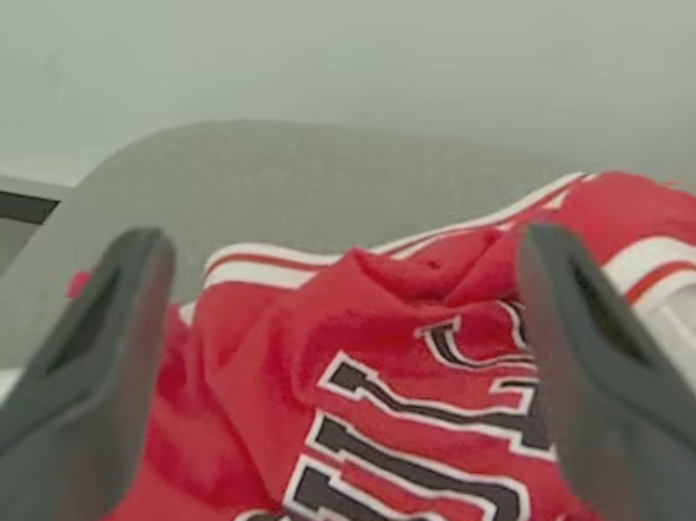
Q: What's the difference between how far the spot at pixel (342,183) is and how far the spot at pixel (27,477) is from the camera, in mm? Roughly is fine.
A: 320 millimetres
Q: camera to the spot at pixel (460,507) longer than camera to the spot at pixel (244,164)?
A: No
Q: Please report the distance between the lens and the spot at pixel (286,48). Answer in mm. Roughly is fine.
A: 674 millimetres
